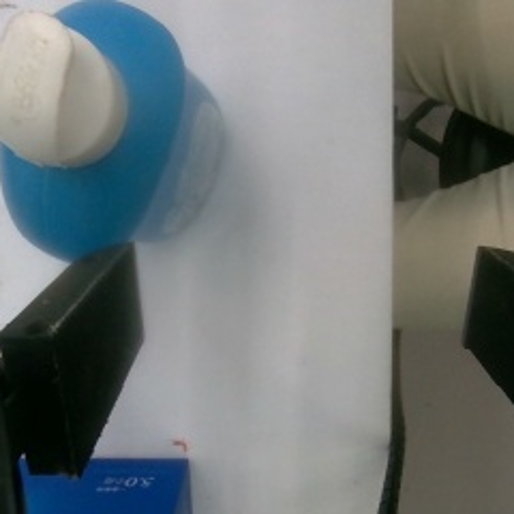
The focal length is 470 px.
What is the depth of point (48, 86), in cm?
10.5
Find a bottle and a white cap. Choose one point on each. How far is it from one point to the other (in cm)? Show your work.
Bottle: at (103, 116), depth ≈ 11.9 cm
White cap: at (54, 99), depth ≈ 10.7 cm
Difference across the image ≈ 0.7 cm
Depth difference = 11.9 - 10.7 = 1.2 cm
Distance = √(difference across the image² + depth difference²) = √(0.7² + 1.2²) = 1.4 cm
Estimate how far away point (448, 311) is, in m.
0.439
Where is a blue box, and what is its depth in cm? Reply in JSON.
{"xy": [125, 487], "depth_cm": 29.4}
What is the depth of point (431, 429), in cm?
101.6
